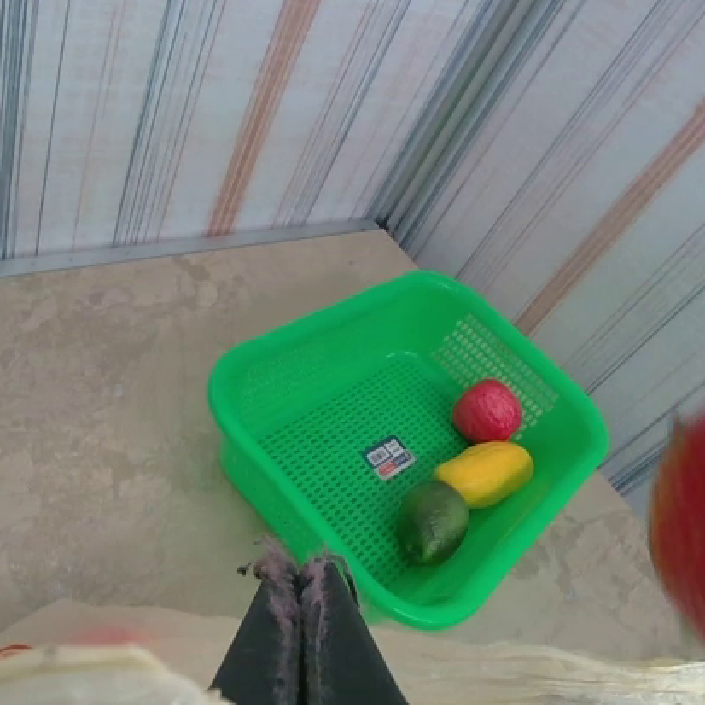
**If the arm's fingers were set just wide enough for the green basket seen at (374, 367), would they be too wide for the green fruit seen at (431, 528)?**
yes

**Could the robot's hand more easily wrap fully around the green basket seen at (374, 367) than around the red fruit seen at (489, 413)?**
no

